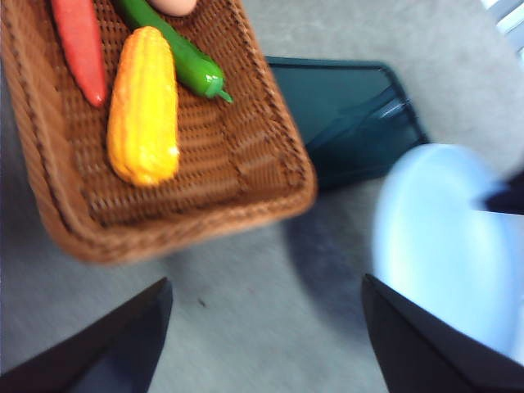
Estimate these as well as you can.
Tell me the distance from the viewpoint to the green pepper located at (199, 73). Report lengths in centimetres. 32.4 centimetres.
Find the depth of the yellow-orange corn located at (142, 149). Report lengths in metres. 0.255 metres.
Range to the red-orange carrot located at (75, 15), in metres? 0.282 metres.
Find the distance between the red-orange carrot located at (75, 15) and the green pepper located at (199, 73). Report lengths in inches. 3.9 inches.
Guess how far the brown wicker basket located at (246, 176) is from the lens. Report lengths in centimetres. 33.6 centimetres.
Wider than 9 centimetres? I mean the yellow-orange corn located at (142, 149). No.
